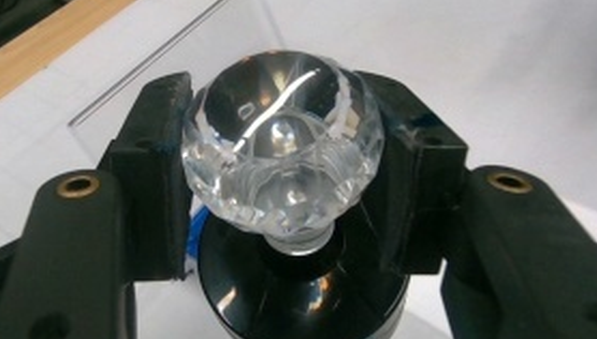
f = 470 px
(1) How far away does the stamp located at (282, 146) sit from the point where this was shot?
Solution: 0.091 metres
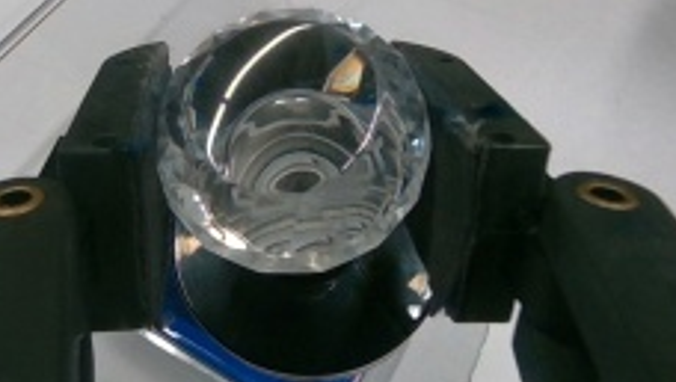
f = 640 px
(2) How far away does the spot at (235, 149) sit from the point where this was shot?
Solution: 0.096 metres
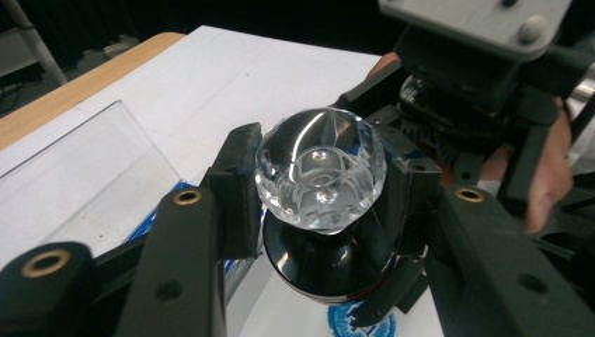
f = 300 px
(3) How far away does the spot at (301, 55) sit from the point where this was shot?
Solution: 0.478 metres
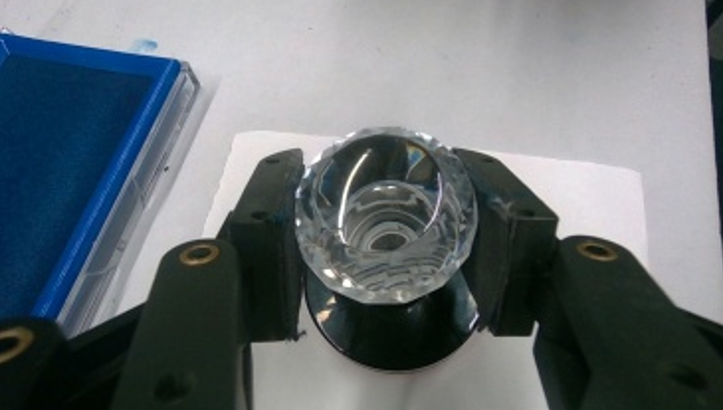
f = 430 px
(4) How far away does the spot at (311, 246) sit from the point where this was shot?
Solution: 0.089 metres
